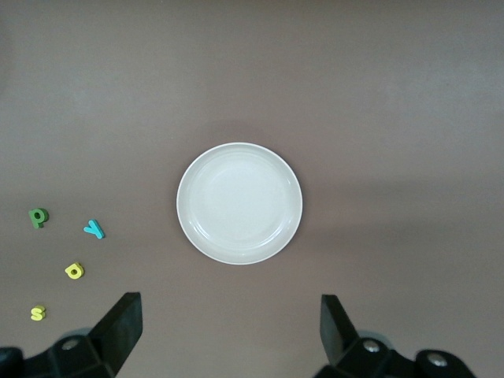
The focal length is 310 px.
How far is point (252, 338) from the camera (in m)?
0.550
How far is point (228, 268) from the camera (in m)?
0.526
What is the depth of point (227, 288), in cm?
53.3
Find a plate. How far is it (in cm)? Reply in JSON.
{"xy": [240, 198], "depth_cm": 49.9}
